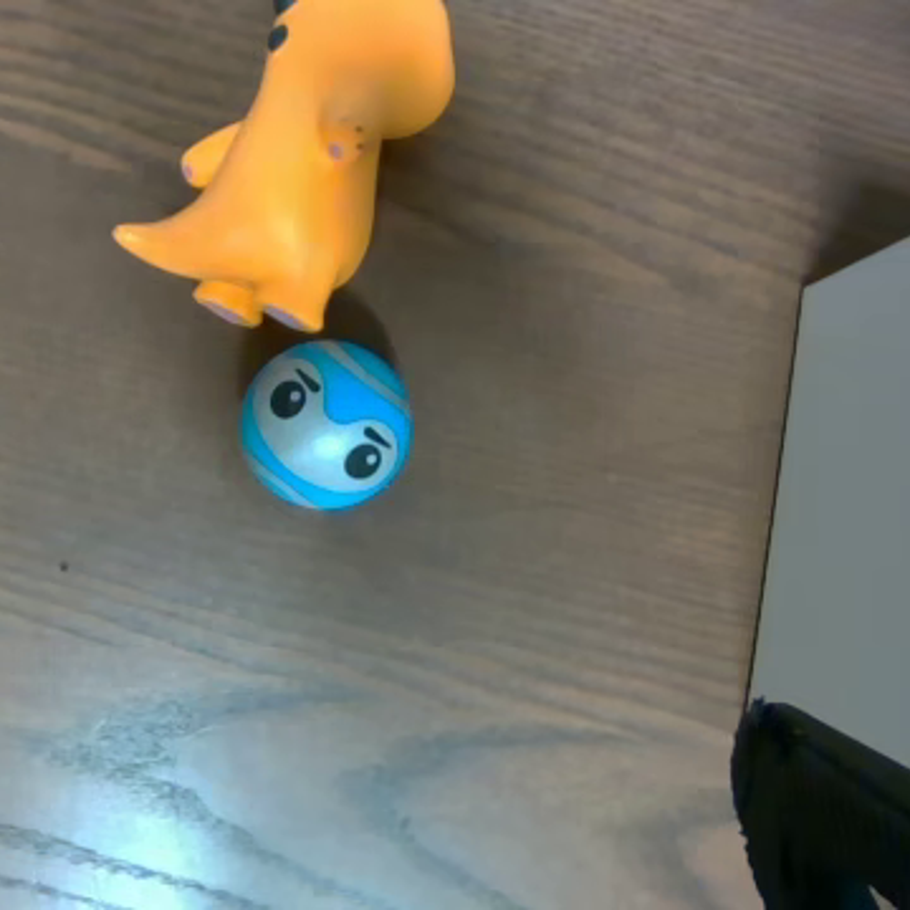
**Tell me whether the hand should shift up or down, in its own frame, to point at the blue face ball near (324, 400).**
Move the gripper down.

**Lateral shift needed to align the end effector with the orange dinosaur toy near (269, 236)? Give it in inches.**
Should be 0.9 in left.

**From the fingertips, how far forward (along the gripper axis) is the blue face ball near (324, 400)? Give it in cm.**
Something like 16.9 cm.

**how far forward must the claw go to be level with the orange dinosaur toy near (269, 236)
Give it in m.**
About 0.200 m, forward only.

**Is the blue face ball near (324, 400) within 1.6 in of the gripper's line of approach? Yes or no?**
Yes.

